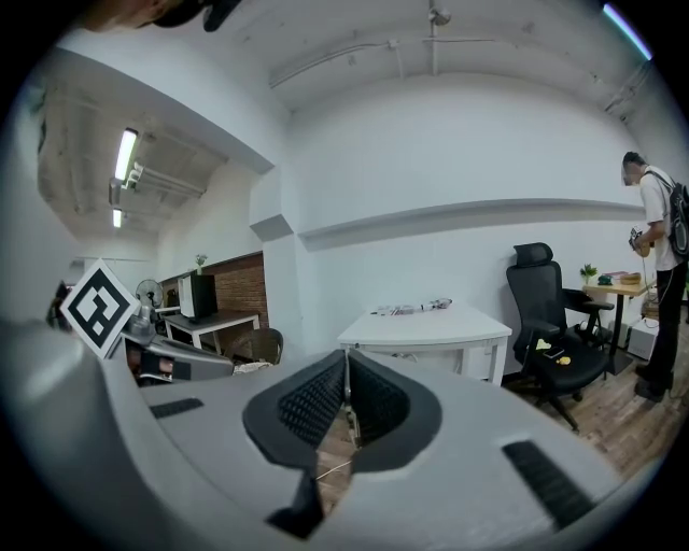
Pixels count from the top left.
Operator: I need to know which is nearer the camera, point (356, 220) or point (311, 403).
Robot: point (311, 403)
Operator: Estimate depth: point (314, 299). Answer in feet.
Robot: 5.0
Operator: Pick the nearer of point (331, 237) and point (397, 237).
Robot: point (397, 237)
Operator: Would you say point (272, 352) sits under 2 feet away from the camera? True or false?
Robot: False
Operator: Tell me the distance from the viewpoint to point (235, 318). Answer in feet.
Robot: 4.9
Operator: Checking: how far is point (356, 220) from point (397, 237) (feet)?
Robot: 1.2
